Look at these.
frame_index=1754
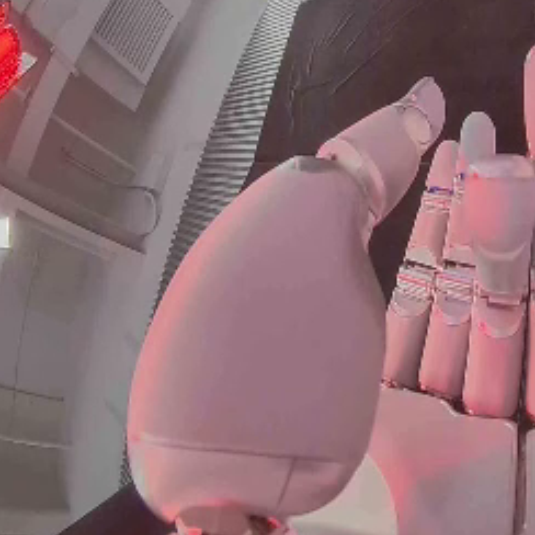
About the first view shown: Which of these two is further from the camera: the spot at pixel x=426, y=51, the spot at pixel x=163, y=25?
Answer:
the spot at pixel x=163, y=25
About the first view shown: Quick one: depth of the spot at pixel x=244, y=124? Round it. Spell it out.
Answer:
one hundred twenty-nine centimetres
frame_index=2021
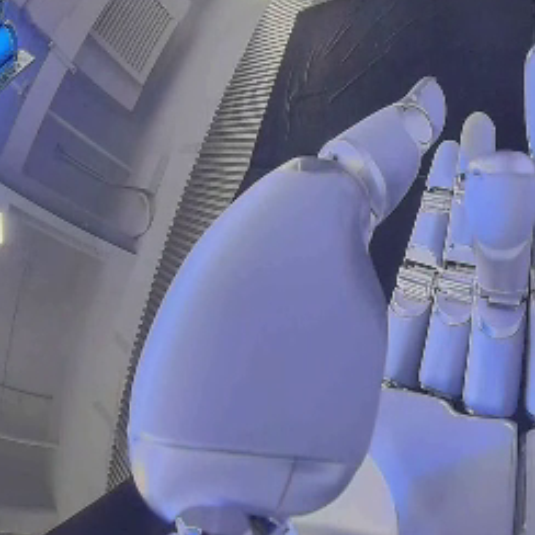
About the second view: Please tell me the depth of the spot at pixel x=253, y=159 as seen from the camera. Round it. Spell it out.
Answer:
one hundred thirteen centimetres
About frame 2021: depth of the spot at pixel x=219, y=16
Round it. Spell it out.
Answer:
one hundred seventy-nine centimetres
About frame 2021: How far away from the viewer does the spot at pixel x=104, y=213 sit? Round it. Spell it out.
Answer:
one hundred seventy-one centimetres
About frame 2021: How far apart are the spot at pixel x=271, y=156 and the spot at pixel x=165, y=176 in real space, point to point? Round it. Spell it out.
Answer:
ninety-nine centimetres
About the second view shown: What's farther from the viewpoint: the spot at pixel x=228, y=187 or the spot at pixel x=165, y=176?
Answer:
the spot at pixel x=165, y=176
